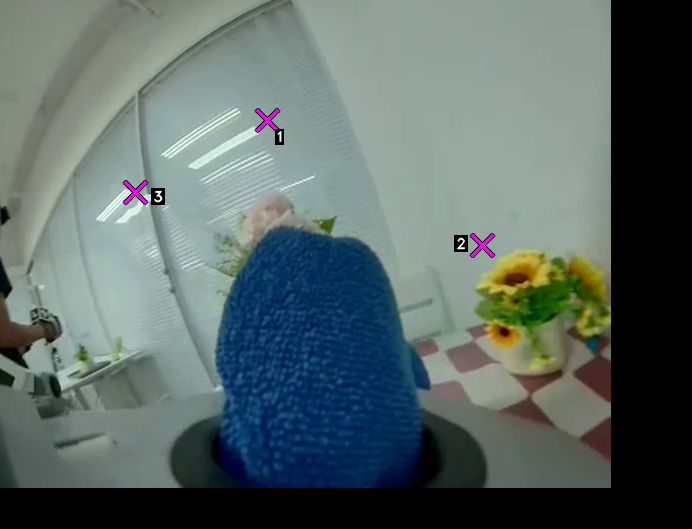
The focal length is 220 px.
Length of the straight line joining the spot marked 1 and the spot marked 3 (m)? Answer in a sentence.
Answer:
From the spot marked 1 to the spot marked 3 it is 0.913 meters.
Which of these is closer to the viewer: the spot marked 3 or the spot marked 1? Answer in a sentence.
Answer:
In this photo, of the spot marked 3 and the spot marked 1, the one closer to the camera is the spot marked 1.
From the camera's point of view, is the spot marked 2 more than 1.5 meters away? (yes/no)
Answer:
no
